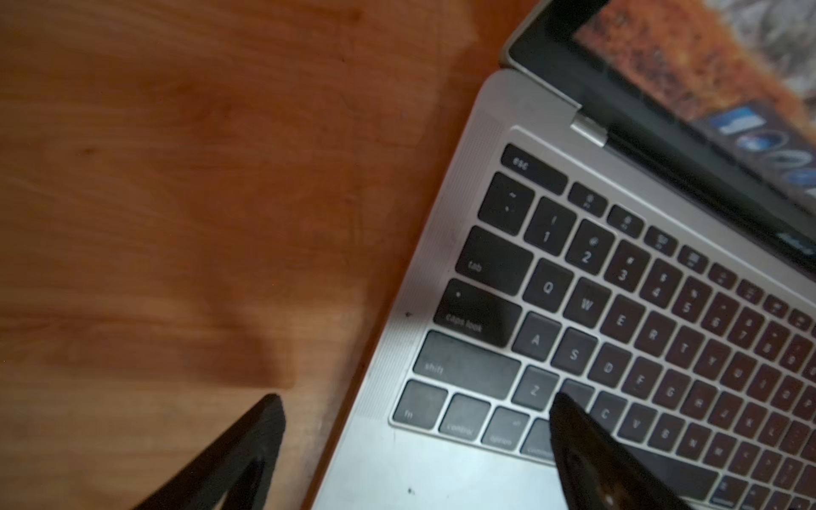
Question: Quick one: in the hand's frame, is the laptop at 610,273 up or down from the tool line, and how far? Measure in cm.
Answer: 2.9 cm up

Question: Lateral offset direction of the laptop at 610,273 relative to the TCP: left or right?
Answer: right

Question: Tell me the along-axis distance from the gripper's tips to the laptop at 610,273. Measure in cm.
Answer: 3.3 cm

